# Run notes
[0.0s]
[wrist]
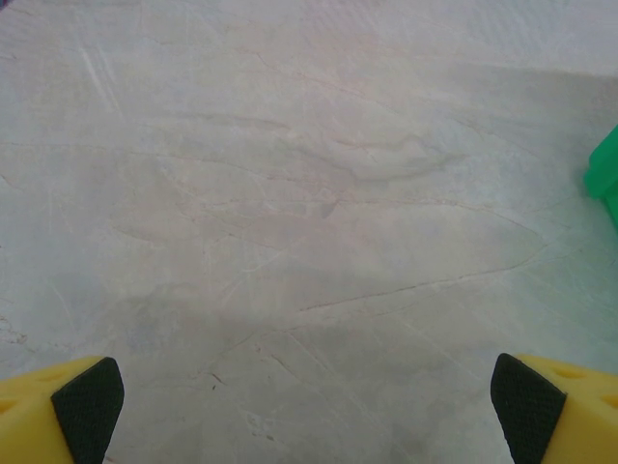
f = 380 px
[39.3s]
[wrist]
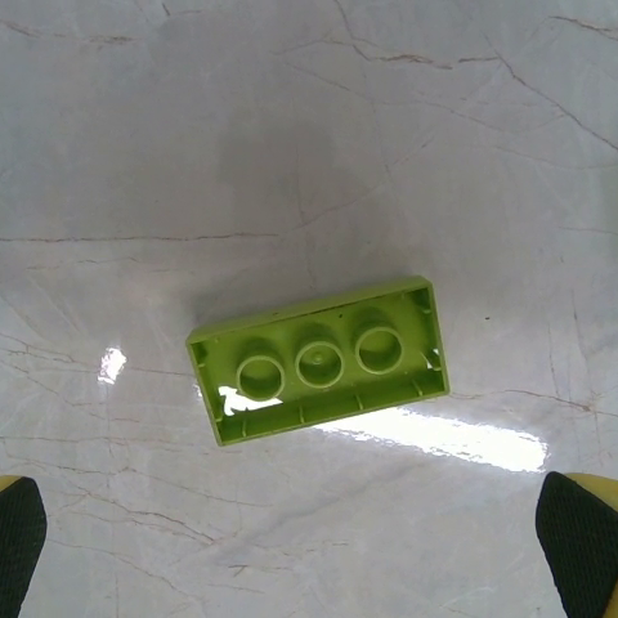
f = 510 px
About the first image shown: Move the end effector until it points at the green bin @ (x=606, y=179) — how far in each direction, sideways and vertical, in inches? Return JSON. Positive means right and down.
{"right_in": 5.7, "down_in": -0.7}
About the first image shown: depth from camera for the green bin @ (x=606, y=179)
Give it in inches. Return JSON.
{"result_in": 7.0}
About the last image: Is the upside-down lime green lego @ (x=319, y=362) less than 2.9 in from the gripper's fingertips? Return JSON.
{"result": true}
